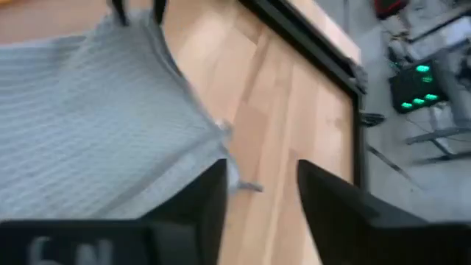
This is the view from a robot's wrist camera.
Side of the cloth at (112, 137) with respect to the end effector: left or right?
left
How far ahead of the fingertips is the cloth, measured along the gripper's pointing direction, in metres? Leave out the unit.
0.09
